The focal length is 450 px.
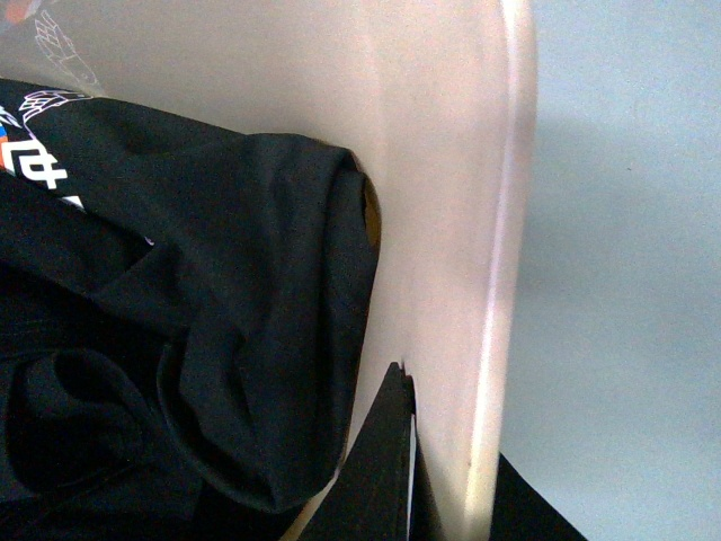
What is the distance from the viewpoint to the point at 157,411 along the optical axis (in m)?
0.202

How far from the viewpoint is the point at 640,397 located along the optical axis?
332mm

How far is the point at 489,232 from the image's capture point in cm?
6.3

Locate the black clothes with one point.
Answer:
[203,282]

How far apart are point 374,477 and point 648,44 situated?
40.3cm

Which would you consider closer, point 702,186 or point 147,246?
point 147,246

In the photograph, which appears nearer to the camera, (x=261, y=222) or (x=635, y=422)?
(x=261, y=222)

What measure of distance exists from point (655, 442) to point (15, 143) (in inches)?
17.28

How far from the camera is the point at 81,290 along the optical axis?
8.15 inches

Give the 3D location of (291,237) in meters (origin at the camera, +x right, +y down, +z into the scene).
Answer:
(-0.027, -0.015, 0.177)

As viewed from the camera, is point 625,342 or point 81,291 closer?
point 81,291

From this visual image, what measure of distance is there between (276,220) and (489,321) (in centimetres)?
13.5

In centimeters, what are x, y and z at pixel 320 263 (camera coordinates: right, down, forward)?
(-1.6, -0.5, 17.5)

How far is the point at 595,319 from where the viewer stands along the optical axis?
0.333m

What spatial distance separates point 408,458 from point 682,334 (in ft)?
1.153

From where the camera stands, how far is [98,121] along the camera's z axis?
7.59 inches

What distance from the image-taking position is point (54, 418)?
20.2cm

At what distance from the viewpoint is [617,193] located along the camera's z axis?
33.5 centimetres
